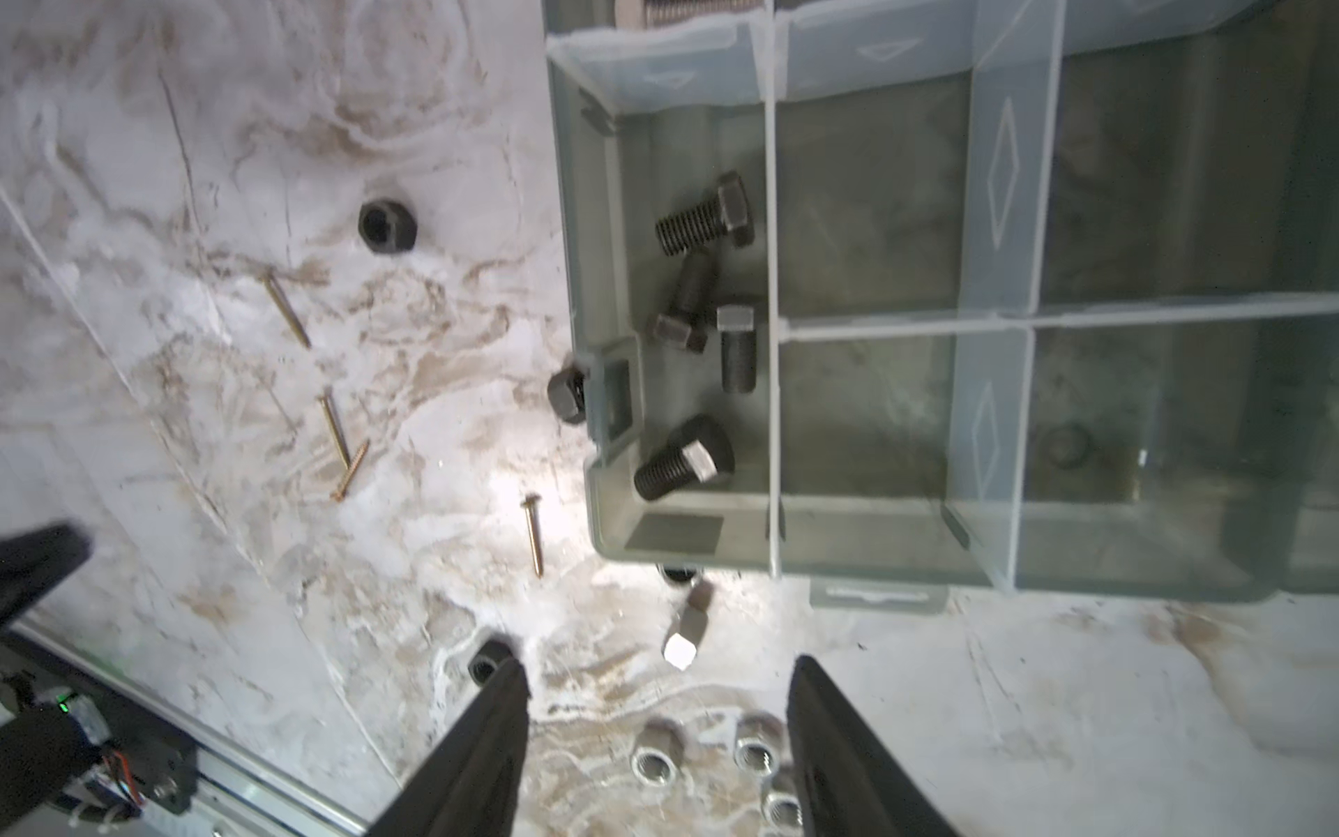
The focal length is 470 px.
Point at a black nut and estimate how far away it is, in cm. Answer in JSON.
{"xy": [388, 228], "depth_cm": 21.2}
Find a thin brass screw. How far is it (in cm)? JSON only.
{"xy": [337, 495], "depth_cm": 26.0}
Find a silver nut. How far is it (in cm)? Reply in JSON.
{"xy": [657, 748], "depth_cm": 23.3}
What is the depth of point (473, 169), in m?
0.20
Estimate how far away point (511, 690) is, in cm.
8.4
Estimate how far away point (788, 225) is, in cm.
17.6
